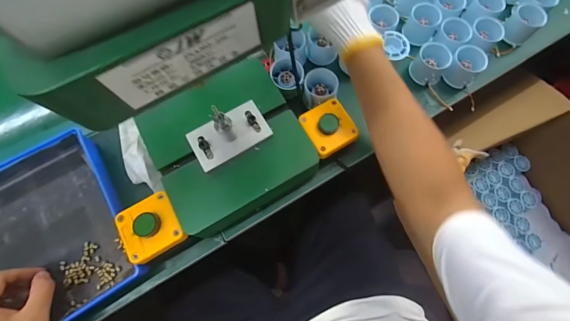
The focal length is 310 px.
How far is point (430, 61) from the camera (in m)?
0.497
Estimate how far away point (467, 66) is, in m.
0.498
